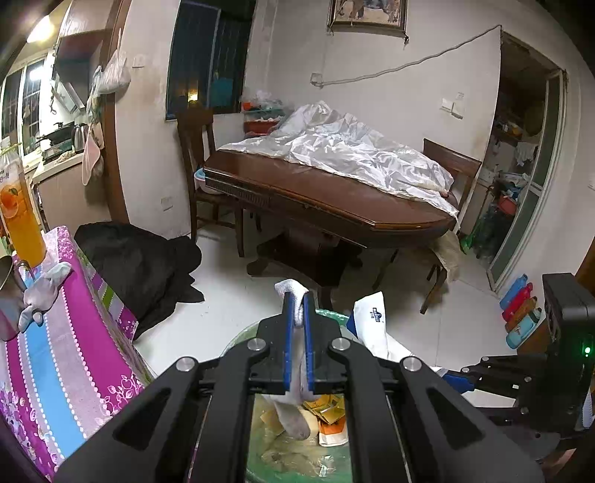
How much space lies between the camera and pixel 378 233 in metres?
0.512

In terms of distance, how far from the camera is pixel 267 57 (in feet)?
4.898

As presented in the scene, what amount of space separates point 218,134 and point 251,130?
0.284 metres

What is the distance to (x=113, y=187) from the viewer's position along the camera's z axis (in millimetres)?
985

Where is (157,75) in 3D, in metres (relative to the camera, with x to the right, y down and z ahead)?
(-0.848, -1.011, 0.861)

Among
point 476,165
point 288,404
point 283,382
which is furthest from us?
point 476,165

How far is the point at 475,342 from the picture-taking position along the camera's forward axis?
1.036 metres

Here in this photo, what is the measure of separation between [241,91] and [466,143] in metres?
1.852

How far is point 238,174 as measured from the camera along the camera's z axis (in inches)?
26.53

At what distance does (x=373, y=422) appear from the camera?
0.043 metres

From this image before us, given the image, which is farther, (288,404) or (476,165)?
(476,165)

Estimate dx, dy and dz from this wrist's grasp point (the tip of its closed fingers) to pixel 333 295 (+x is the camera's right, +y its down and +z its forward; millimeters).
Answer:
(195, 260, 1161)

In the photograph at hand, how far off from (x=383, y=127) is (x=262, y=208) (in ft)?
4.060

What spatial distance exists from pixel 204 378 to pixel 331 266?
1.166 meters

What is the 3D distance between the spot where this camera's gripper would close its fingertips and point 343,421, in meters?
0.293

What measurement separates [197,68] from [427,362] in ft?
7.739

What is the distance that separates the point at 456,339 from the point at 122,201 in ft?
7.247

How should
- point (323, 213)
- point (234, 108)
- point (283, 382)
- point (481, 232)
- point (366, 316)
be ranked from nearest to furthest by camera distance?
point (283, 382)
point (366, 316)
point (323, 213)
point (234, 108)
point (481, 232)

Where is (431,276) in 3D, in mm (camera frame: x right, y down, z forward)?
(1022, 240, 1541)

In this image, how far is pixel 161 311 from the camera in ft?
3.344

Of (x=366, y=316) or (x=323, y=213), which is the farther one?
(x=323, y=213)

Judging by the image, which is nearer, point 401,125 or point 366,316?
point 366,316

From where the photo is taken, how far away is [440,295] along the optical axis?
4.534 feet

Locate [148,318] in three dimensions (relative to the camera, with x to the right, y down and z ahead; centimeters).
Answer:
(-79.0, 38.5, 95.8)

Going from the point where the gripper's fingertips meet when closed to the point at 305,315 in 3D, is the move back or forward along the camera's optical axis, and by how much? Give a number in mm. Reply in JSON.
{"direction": "back", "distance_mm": 34}

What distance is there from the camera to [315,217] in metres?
0.580

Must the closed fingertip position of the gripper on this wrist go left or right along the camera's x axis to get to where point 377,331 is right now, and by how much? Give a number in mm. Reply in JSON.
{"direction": "right", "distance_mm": 73}
